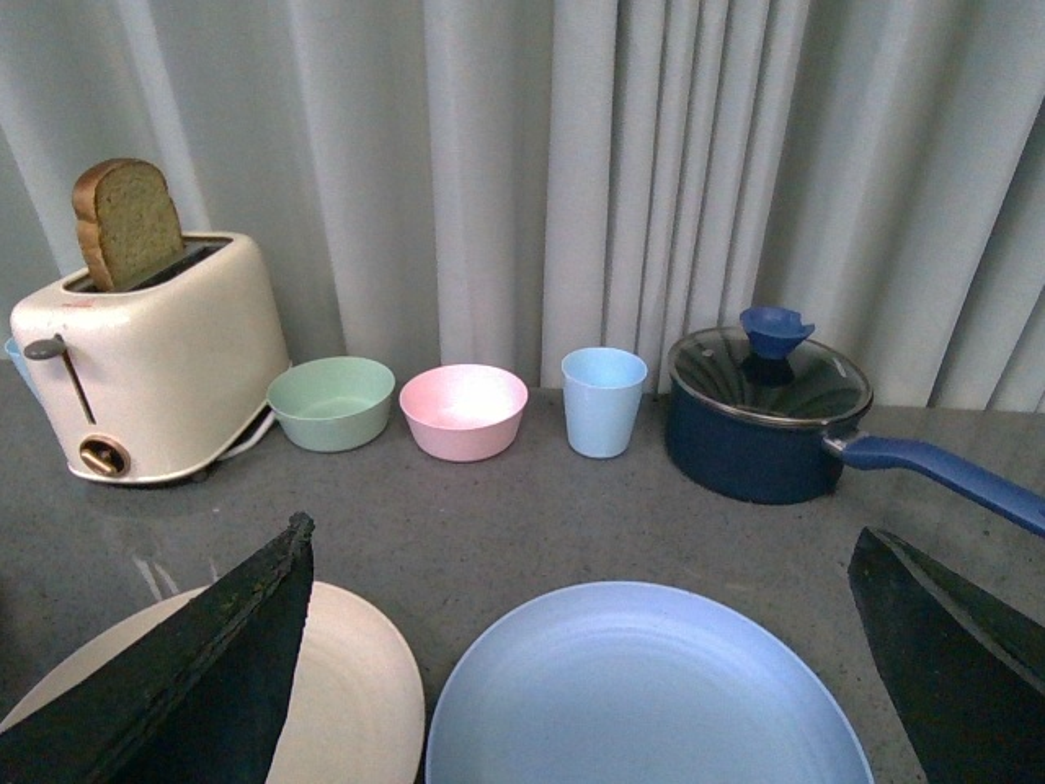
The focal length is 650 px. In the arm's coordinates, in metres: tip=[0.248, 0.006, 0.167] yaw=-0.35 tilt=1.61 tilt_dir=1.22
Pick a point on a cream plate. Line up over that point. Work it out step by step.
Cream plate: pixel (353, 730)
Spot straight below the gripper: below the image
Gap right in the image ≈ -0.110 m
Gap up in the image ≈ 0.152 m
Image right, in the arm's axes = (cos(yaw), sin(yaw)) = (cos(-0.35), sin(-0.35)) = (0.939, -0.343)
Image up, in the arm's axes = (-sin(yaw), cos(yaw)) = (0.343, 0.939)
Move = gap right × image right + gap up × image up = -0.110 × (0.939, -0.343) + 0.152 × (0.343, 0.939) = (-0.051, 0.180) m
Goal = tip + move = (0.248, 0.006) + (-0.051, 0.180) = (0.197, 0.186) m
Length of the move = √((-0.051)² + 0.180²) = 0.187 m
Lined up to begin with (within 0.02 m)? 0.187 ≥ 0.02, so no
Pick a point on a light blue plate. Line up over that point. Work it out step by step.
Light blue plate: pixel (604, 681)
Spot straight below the gripper: below the image
Gap right in the image ≈ 0.032 m
Gap up in the image ≈ 0.185 m
Image right, in the arm's axes = (cos(yaw), sin(yaw)) = (cos(-0.35), sin(-0.35)) = (0.939, -0.343)
Image up, in the arm's axes = (-sin(yaw), cos(yaw)) = (0.343, 0.939)
Move = gap right × image right + gap up × image up = 0.032 × (0.939, -0.343) + 0.185 × (0.343, 0.939) = (0.094, 0.163) m
Goal = tip + move = (0.248, 0.006) + (0.094, 0.163) = (0.342, 0.169) m
Length of the move = √(0.094² + 0.163²) = 0.188 m
Lined up to begin with (within 0.02 m)? 0.188 ≥ 0.02, so no
